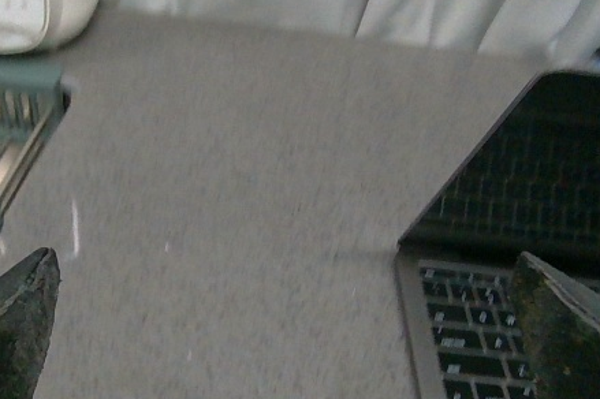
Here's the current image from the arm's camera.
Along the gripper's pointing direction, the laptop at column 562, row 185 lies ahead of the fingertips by 7 inches.
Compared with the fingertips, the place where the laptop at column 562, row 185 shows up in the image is higher.
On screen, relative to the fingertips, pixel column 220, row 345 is lower.
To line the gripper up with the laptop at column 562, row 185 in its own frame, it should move 7 inches right and 4 inches down.
